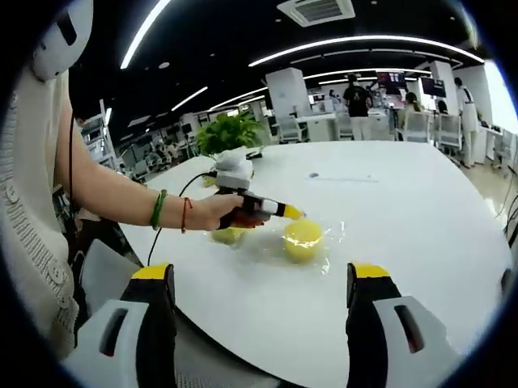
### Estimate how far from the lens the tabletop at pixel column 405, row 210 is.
~12.1 in

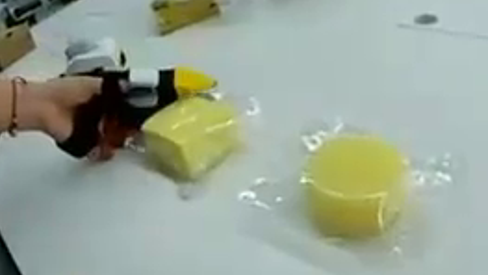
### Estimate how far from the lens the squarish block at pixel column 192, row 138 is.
~13.9 in

